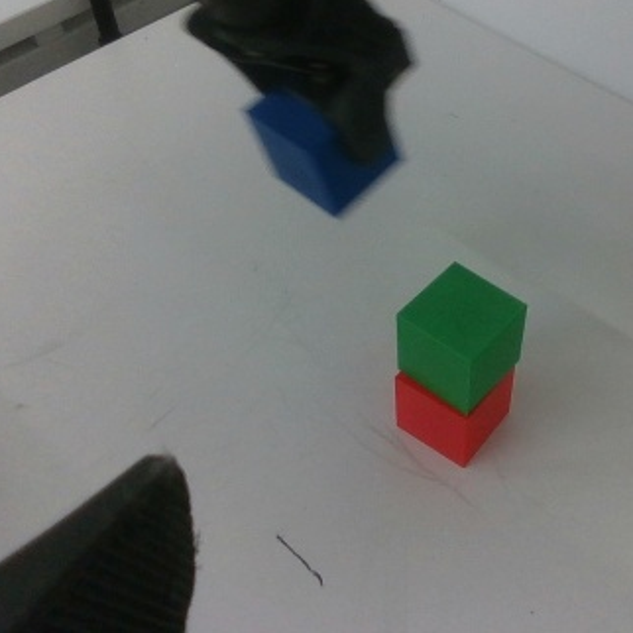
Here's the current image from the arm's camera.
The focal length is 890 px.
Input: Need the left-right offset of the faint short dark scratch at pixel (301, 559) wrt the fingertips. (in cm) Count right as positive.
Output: -7.1
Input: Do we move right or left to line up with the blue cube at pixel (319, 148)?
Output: left
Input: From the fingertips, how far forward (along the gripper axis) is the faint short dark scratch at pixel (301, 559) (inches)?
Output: 11.9
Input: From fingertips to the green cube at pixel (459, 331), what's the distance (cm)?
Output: 33.8
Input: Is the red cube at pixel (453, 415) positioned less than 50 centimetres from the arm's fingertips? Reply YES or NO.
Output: YES.
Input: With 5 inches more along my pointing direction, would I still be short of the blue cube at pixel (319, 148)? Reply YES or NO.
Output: YES.
